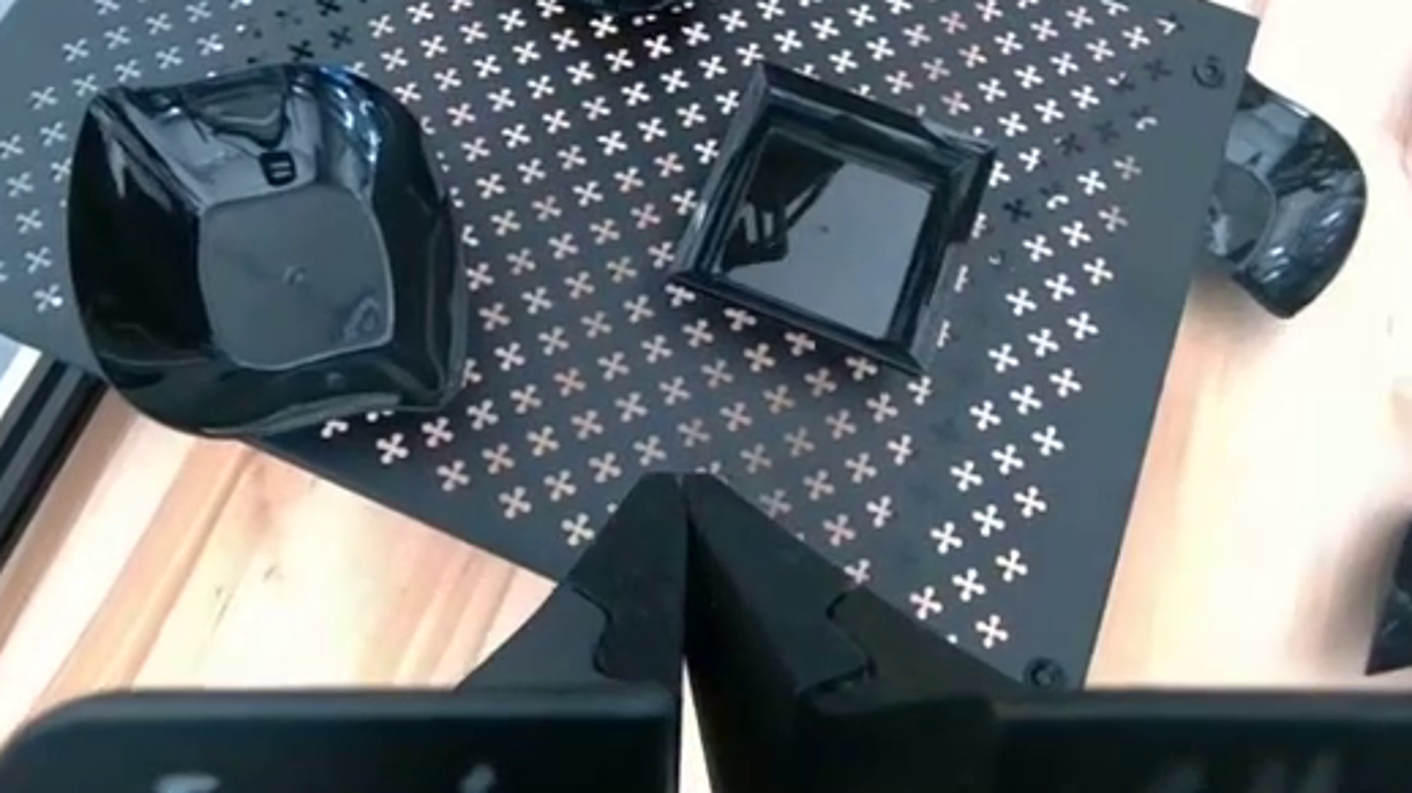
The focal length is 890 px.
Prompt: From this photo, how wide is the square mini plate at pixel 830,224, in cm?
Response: 6.0 cm

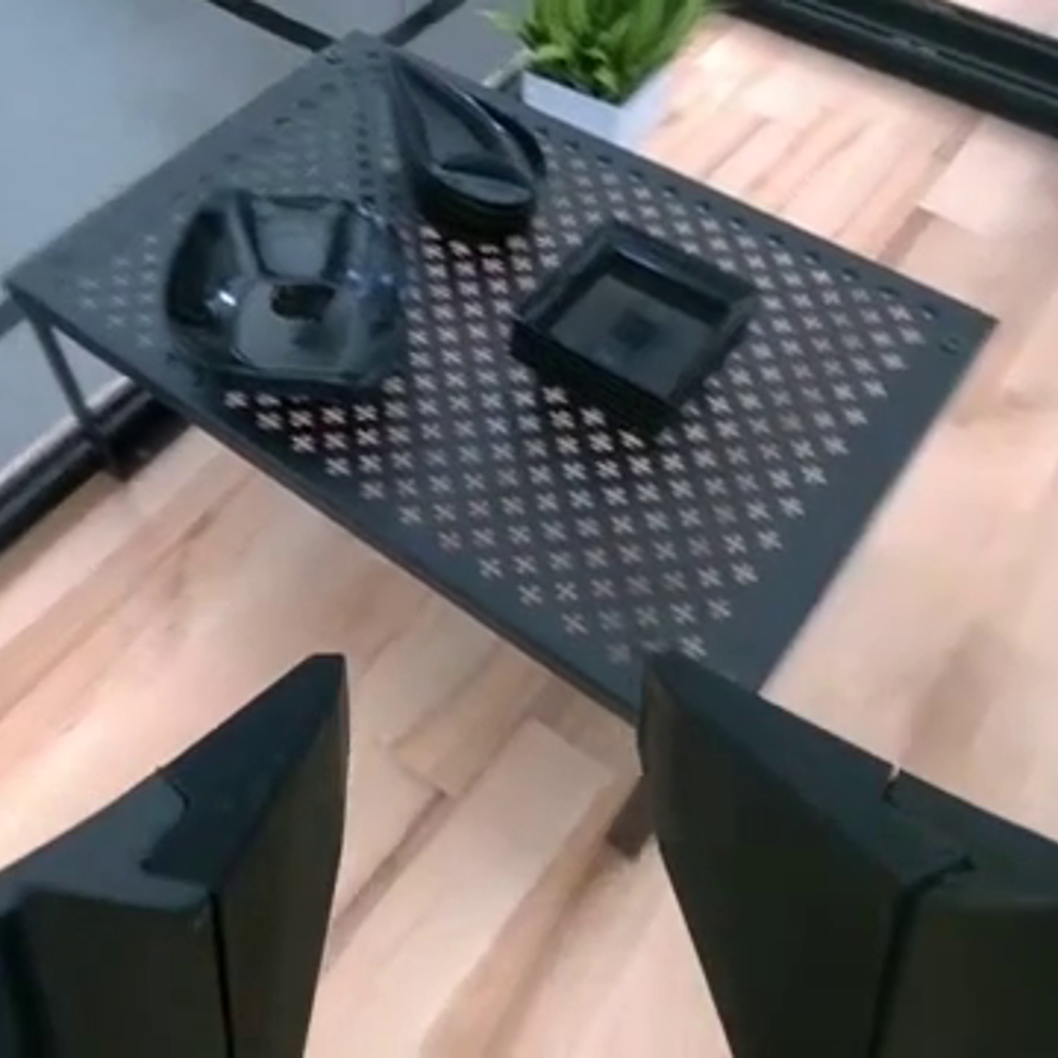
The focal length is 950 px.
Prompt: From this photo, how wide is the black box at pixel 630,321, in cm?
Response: 6.5 cm

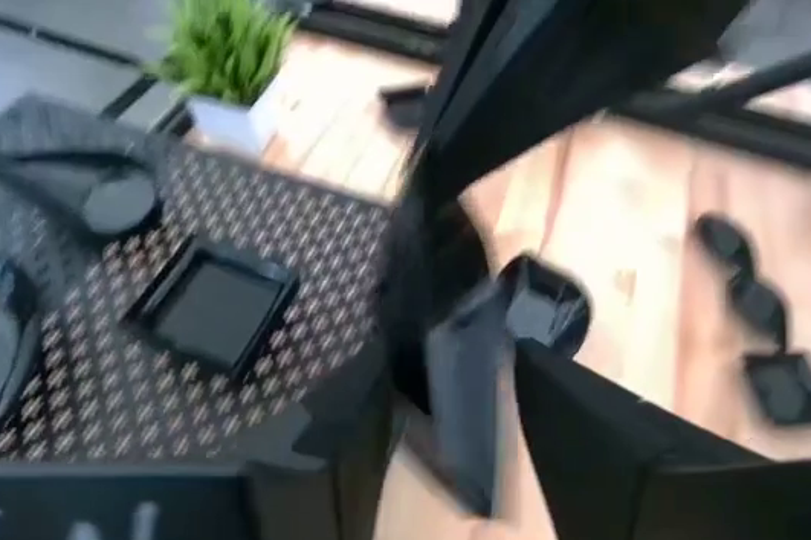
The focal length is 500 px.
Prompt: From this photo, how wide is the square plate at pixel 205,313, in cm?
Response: 6.6 cm

